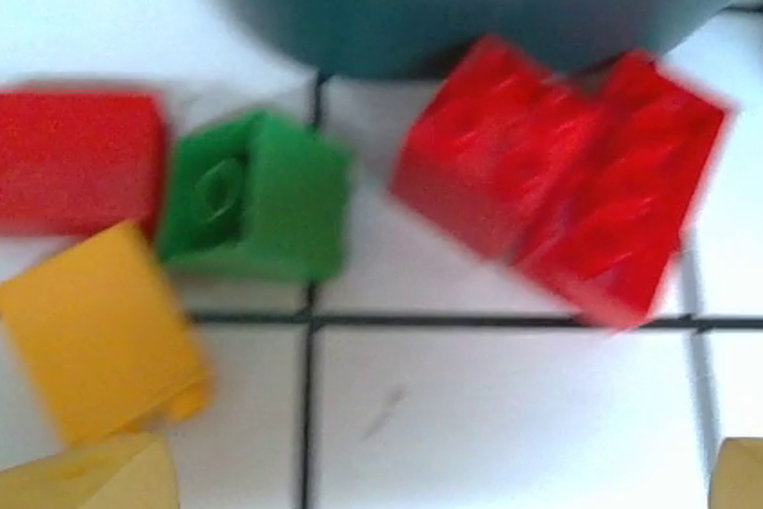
In the camera view, does sliding the flatter green brick at (260, 189) away from the red lego at (67, 162) mean moving it right or left?
Right.
In the camera view, does sliding the flatter green brick at (260, 189) away from the tile at (511, 491) mean moving it left or right?
Left.
Someone behind the camera has a finger on the red lego at (67, 162). Should I tell them to slide it right or left to reach the tile at (511, 491)?
Right.
